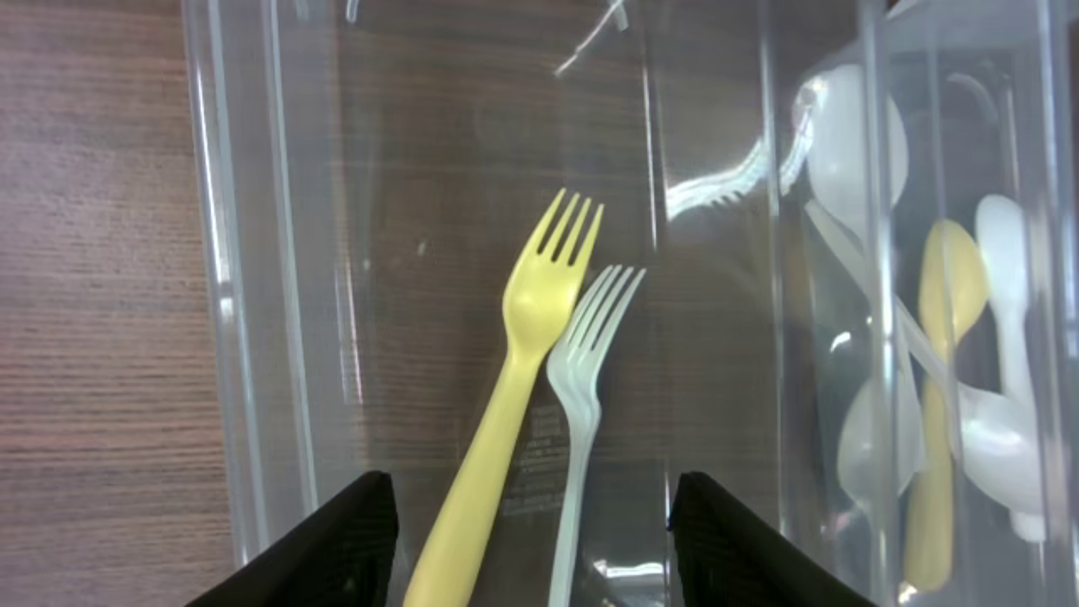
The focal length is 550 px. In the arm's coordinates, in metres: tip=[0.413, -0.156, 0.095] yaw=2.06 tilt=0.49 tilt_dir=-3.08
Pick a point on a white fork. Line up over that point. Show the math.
White fork: at (582, 346)
Where the gripper would land: (473, 393)
Offset right in the picture ≈ 0.039 m
Offset up in the picture ≈ 0.018 m
Picture right, in the arm's axes = (cos(yaw), sin(yaw)) = (cos(2.06), sin(2.06)) = (-0.470, 0.883)
Picture up, in the arm's axes = (-sin(yaw), cos(yaw)) = (-0.883, -0.470)
Move = offset right * picture right + offset up * picture up = 0.039 * (-0.470, 0.883) + 0.018 * (-0.883, -0.470) = (-0.034, 0.026) m
New position = tip + move = (0.413, -0.156) + (-0.034, 0.026) = (0.379, -0.130) m
Length of the move = sqrt((-0.034)^2 + 0.026^2) = 0.043 m
Lined up before the move (within 0.02 m)? 0.043 >= 0.02, so no
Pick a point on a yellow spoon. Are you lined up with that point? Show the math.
Yellow spoon: at (950, 243)
Where the gripper would land: (473, 393)
Offset right in the picture ≈ 0.199 m
Offset up in the picture ≈ 0.061 m
Picture right, in the arm's axes = (cos(yaw), sin(yaw)) = (cos(2.06), sin(2.06)) = (-0.470, 0.883)
Picture up, in the arm's axes = (-sin(yaw), cos(yaw)) = (-0.883, -0.470)
Move = offset right * picture right + offset up * picture up = 0.199 * (-0.470, 0.883) + 0.061 * (-0.883, -0.470) = (-0.147, 0.147) m
New position = tip + move = (0.413, -0.156) + (-0.147, 0.147) = (0.266, -0.009) m
Length of the move = sqrt((-0.147)^2 + 0.147^2) = 0.208 m
Lined up (within 0.02 m)? 0.208 >= 0.02, so no
